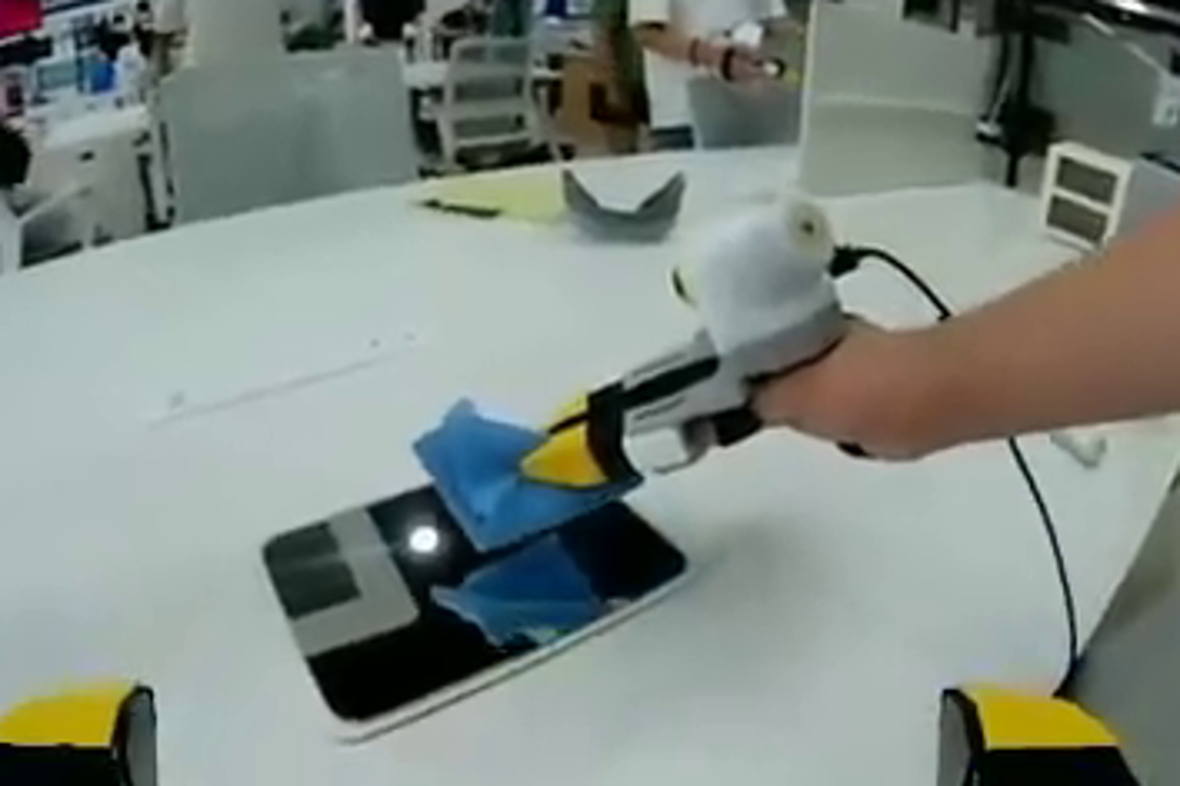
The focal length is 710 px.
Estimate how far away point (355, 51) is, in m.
1.182
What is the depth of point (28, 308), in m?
0.784
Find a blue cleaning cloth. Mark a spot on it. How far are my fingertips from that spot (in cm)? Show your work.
Where the fingertips would meet: at (518, 660), depth: about 12.4 cm
Blue cleaning cloth: at (471, 454), depth: about 39.7 cm
Ahead = object depth - fingertip depth = 39.7 - 12.4 = 27.3 cm
Right of the fingertips: about -3.2 cm
Down from the fingertips: about -1.3 cm
Total distance = sqrt(ahead^2 + right^2 + down^2) = sqrt(27.3^2 + (-3.2)^2 + (-1.3)^2) = 27.5 cm
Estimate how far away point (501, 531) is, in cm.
38.9
